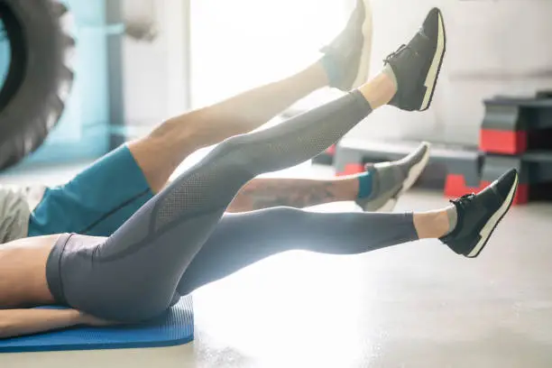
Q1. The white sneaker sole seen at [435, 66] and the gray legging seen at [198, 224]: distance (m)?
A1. 0.83

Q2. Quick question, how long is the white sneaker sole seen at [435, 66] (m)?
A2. 0.26

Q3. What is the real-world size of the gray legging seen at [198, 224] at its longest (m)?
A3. 0.81

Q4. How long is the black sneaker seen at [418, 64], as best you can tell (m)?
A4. 0.27

